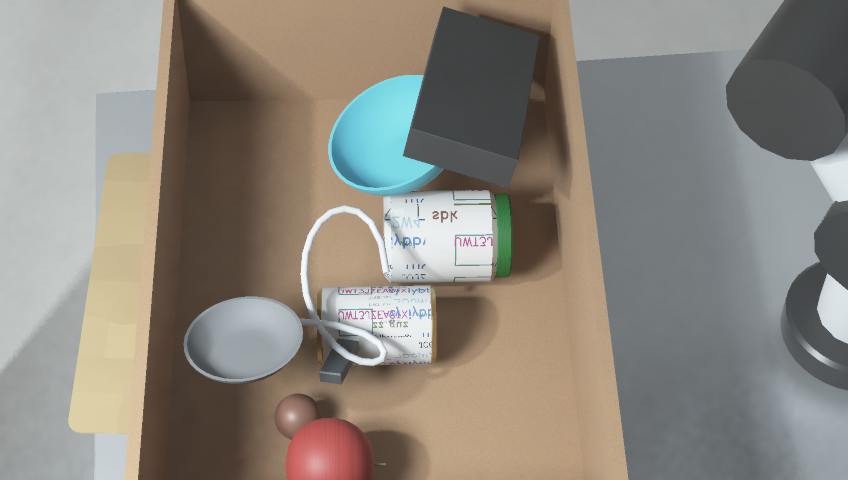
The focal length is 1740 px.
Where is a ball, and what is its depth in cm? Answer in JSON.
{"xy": [295, 414], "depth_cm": 156.5}
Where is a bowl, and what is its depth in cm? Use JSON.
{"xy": [379, 140], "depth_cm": 172.3}
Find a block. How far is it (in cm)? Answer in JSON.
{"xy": [338, 363], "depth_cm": 155.9}
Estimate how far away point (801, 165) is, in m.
1.82
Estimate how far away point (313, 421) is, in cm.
152.8
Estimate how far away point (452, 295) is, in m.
1.70
